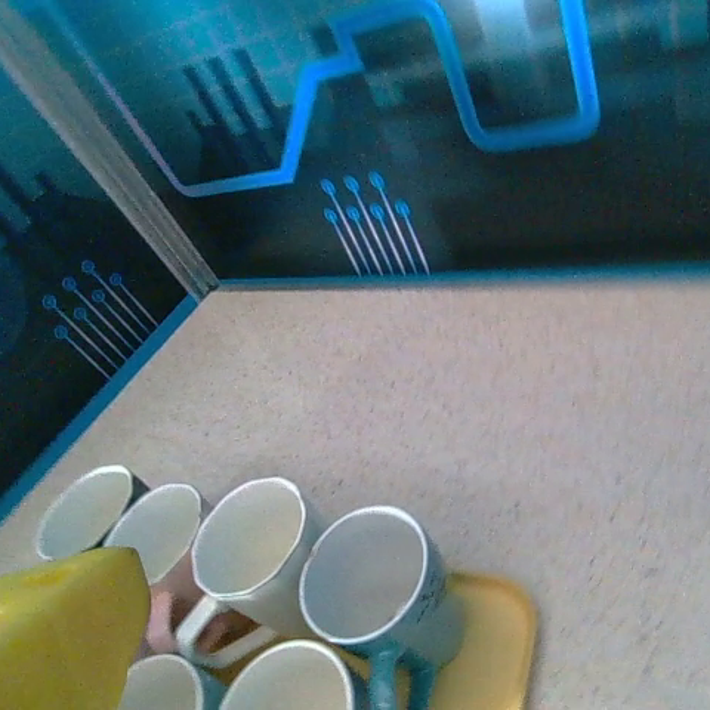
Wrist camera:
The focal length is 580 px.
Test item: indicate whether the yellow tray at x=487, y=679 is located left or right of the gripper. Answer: right
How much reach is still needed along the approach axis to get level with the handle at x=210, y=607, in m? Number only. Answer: 0.183
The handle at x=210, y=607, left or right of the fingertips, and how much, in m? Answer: 0.135 to the left
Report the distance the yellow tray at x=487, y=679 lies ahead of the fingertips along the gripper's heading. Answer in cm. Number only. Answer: 16.9
